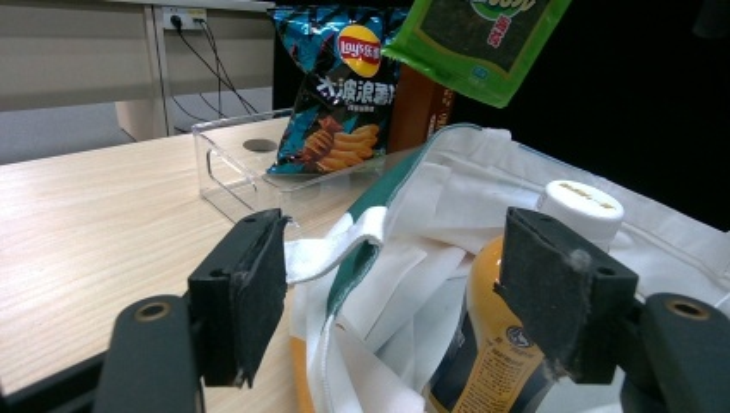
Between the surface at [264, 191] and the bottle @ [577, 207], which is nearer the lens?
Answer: The bottle @ [577, 207].
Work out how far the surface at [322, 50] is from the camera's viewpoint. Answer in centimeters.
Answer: 38.1 centimetres.
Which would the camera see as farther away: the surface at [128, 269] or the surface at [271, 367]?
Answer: The surface at [128, 269].
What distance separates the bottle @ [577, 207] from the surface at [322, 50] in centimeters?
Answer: 31.6 centimetres.
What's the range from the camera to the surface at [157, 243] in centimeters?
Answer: 32.9 centimetres.
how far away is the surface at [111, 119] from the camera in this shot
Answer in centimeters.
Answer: 200.8 centimetres.
